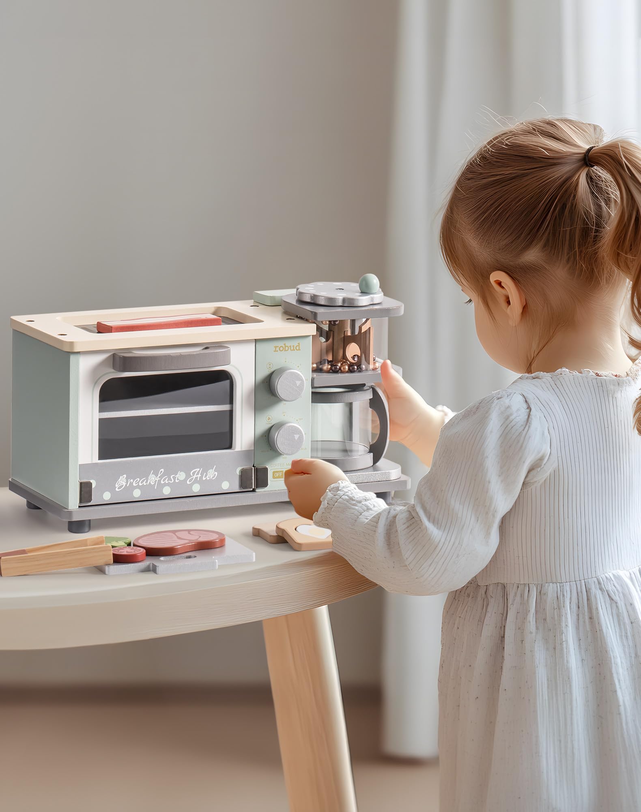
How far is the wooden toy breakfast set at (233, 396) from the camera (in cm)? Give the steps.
Edges: (12, 436), (384, 398)
Physical size ≈ 36.3 cm
Size in the image = √((384 - 12)² + (436 - 398)²) = 374 px
Focal length ≈ 2880 px
Depth = focal length · physical size / size in the image = 2880 · 36.3 / 374 = 279.5 cm
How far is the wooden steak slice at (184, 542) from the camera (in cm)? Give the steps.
Edges: (133, 544), (225, 537)
Physical size ≈ 8.6 cm
Size in the image = √((225 - 133)² + (544 - 537)²) = 92 px
Depth = focal length · physical size / size in the image = 2880 · 8.6 / 92 = 269.2 cm
